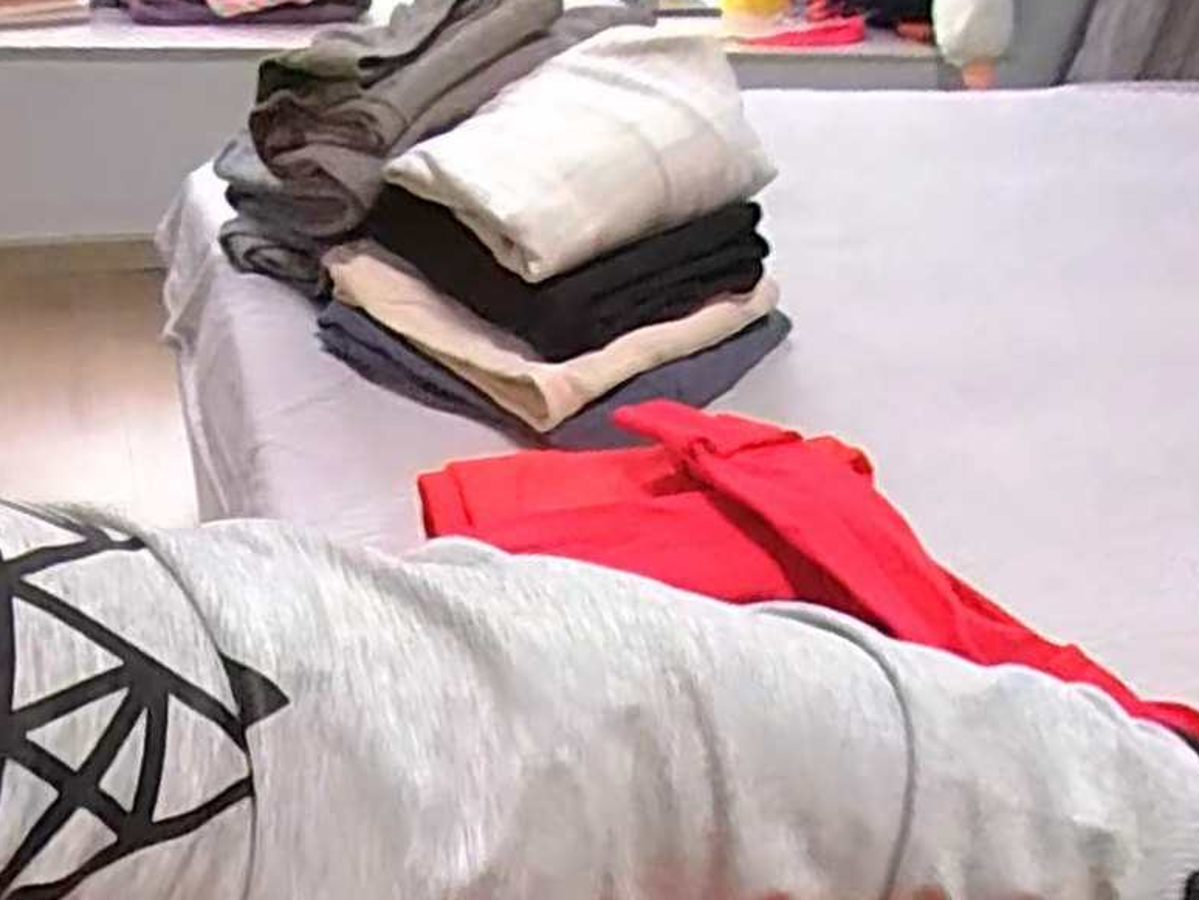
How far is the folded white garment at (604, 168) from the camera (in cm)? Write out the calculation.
Edge pixels: (387, 184), (718, 45)
Real size ~ 20.9 cm
Size in pixels = sqrt((718 - 387)**2 + (184 - 45)**2) = 359 px
Focal length ~ 1110 px
Distance from the camera = focal length * real size / size in pixels = 1110 * 20.9 / 359 = 64.6 cm
